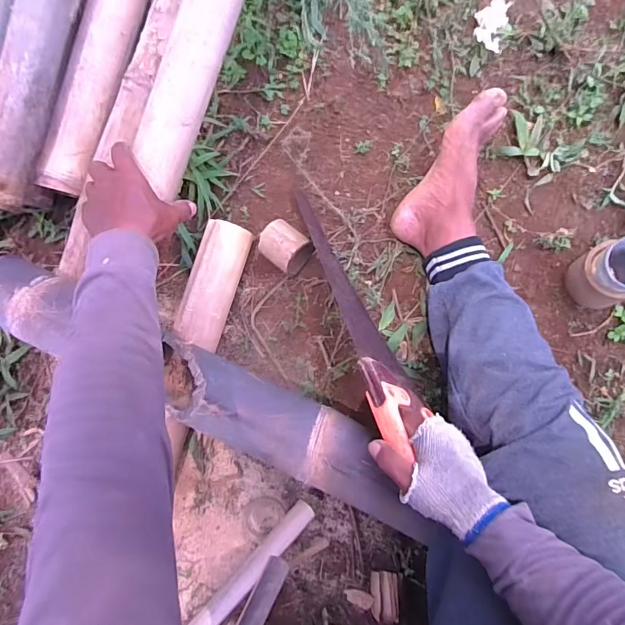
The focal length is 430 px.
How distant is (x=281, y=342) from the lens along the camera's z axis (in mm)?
666

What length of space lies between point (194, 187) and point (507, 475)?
0.600m

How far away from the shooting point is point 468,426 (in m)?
0.518

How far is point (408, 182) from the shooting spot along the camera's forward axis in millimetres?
662

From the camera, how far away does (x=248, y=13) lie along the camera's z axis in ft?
2.287

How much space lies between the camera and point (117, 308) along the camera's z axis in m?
0.389

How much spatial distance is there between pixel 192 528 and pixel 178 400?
0.229 meters

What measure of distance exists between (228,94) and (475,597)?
0.771 meters

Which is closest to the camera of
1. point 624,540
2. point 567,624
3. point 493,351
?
point 567,624

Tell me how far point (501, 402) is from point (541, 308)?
21.2 cm

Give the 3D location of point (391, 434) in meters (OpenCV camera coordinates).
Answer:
(0.088, 0.135, 0.465)

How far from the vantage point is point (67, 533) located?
0.866 feet

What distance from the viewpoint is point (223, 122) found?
705mm

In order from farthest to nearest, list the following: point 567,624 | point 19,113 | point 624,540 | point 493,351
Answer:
1. point 19,113
2. point 493,351
3. point 624,540
4. point 567,624

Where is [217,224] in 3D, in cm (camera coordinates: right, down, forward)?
(-14.1, -12.9, 64.2)

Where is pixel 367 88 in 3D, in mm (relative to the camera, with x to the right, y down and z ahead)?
(85, -347, 679)

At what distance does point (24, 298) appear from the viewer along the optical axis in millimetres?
559

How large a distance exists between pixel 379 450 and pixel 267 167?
48.1 cm

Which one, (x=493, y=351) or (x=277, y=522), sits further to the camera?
(x=277, y=522)

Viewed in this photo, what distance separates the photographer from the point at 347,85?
0.688 m

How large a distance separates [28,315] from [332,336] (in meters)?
0.412

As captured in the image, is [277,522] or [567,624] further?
[277,522]

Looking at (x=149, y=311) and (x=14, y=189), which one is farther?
(x=14, y=189)
